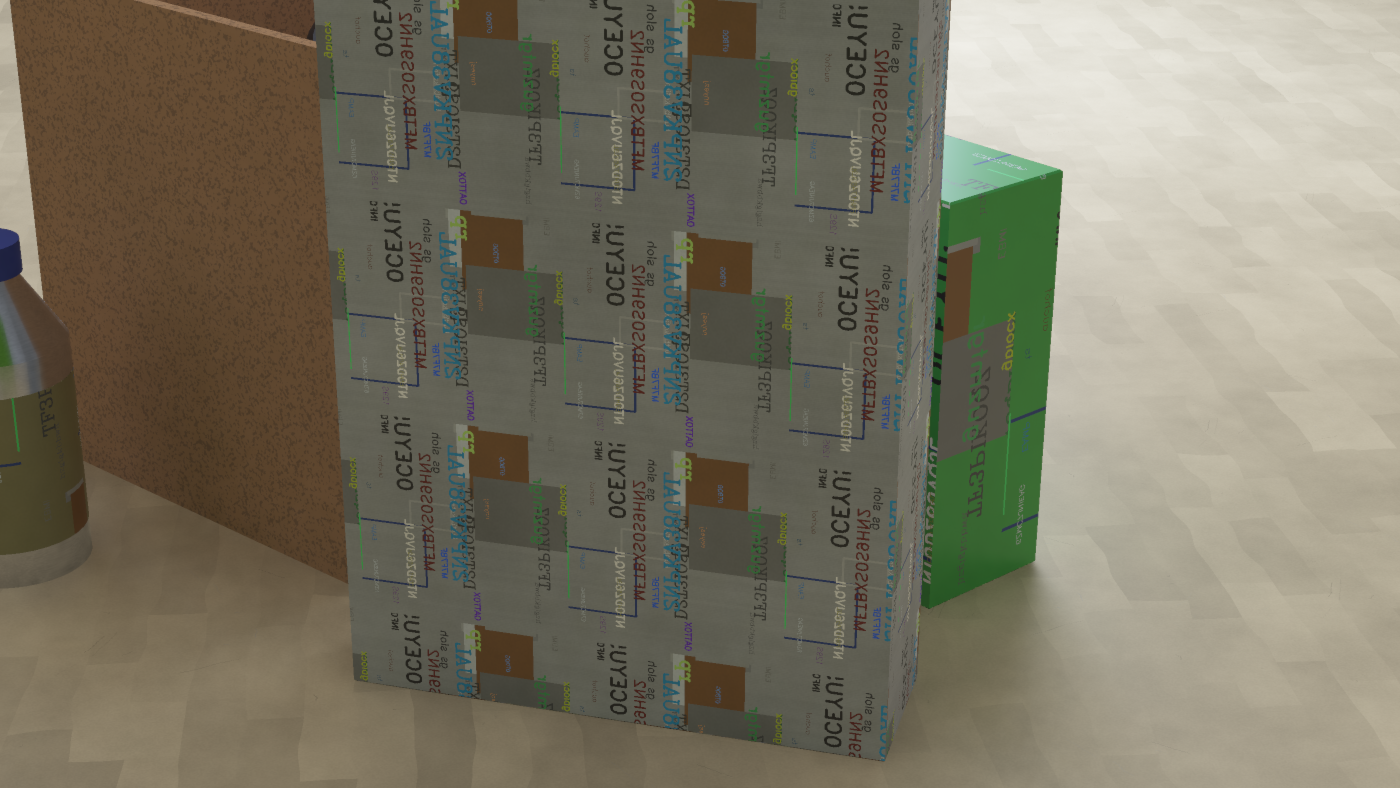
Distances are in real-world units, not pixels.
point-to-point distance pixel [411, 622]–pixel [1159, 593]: 30.1 cm.
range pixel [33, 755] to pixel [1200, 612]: 44.4 cm.
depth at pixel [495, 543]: 82.1 cm.
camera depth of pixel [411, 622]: 84.3 cm.
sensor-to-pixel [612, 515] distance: 80.3 cm.
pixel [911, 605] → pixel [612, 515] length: 11.5 cm.
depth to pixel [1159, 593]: 92.9 cm.
